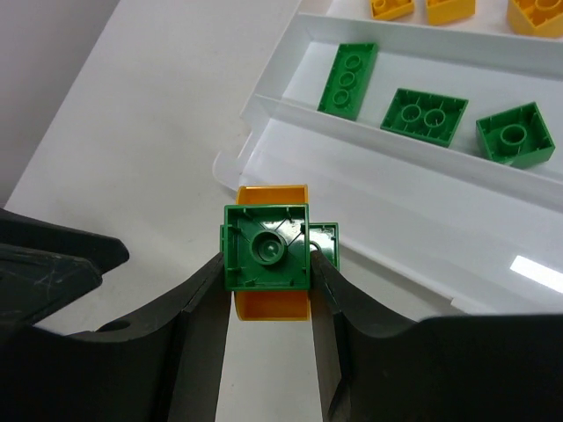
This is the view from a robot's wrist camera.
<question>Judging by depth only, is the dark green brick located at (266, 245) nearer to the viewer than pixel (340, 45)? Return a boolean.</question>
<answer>true</answer>
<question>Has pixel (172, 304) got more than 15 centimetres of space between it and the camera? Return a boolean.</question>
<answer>false</answer>
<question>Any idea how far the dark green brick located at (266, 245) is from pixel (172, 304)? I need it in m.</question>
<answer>Close to 0.049 metres.</answer>
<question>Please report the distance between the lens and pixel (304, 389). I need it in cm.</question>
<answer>The depth is 24.3 centimetres.</answer>
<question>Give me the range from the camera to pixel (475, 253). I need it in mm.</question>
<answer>It's about 214 millimetres away.</answer>
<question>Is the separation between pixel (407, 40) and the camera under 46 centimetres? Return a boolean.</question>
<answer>true</answer>
